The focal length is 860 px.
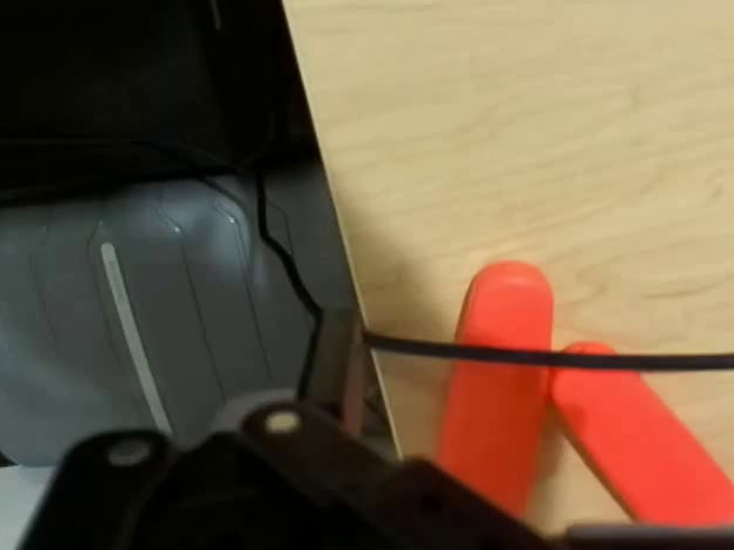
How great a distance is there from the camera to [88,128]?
889mm

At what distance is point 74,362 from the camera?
102.0cm

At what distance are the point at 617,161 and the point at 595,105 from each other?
0.024 meters

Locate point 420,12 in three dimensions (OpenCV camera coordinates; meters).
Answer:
(0.020, -0.096, 0.313)

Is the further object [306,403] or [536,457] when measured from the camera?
[536,457]

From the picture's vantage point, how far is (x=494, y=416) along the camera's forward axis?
0.353 m

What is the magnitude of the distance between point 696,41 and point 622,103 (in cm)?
3.4

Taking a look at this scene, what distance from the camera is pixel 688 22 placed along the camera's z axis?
0.307 meters

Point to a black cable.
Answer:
(692, 363)

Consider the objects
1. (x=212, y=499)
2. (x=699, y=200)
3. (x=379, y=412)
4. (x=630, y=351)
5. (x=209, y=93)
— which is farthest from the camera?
(x=379, y=412)

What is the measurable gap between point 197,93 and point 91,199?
0.644ft

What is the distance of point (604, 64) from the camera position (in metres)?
0.315

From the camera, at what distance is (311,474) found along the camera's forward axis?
10.5 cm

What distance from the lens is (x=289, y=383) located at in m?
0.994

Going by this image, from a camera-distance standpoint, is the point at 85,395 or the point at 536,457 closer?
the point at 536,457

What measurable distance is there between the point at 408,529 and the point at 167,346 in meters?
0.934

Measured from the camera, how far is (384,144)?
333 mm

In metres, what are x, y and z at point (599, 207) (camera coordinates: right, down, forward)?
(0.092, -0.027, 0.336)
